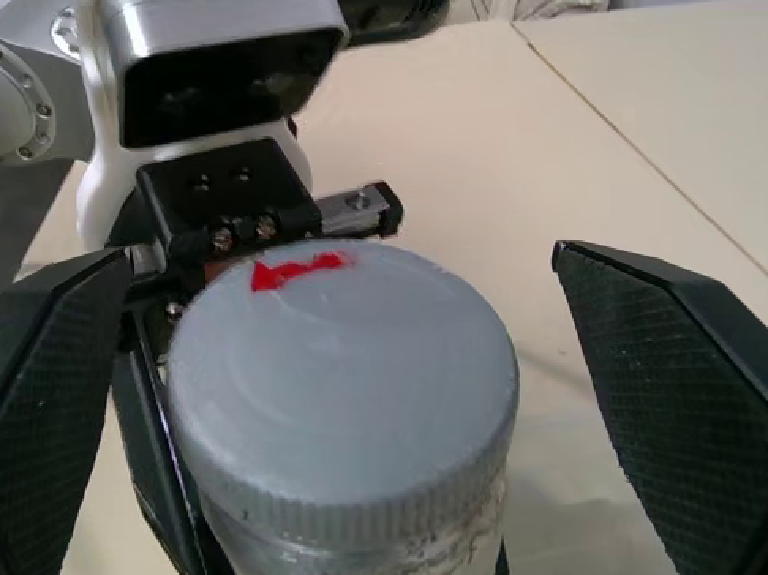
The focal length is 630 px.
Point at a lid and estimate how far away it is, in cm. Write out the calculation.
Pixel: (332, 381)
Opposite edges: (169, 393), (517, 393)
Size in pixels = 517 - 169 = 348 px
Real size ≈ 4.0 cm
Distance = focal length × real size / size in pixels = 630 × 4.0 / 348 = 7.2 cm
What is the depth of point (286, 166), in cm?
14.1
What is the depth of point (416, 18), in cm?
14.9
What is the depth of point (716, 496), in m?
0.065
